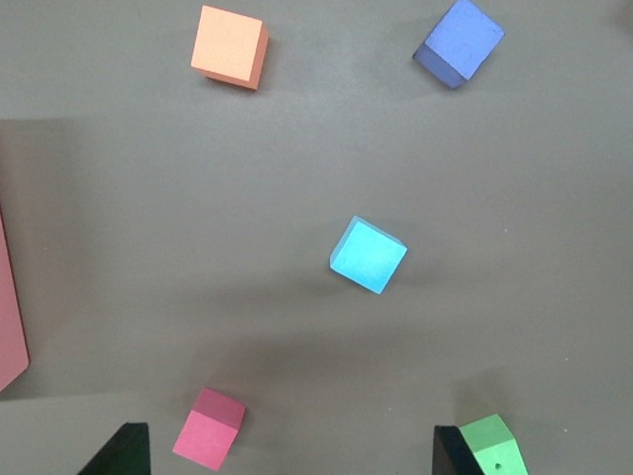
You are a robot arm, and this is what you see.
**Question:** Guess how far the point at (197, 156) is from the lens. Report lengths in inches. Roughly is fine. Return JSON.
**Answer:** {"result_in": 22}

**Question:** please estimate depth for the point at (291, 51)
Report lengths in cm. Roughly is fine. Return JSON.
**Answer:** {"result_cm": 54}

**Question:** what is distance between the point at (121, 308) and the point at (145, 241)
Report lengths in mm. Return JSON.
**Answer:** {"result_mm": 90}

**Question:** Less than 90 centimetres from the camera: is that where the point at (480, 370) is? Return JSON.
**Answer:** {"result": true}

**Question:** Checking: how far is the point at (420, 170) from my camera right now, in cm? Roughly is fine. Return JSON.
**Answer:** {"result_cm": 56}

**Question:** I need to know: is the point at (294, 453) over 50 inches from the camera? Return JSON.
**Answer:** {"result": false}

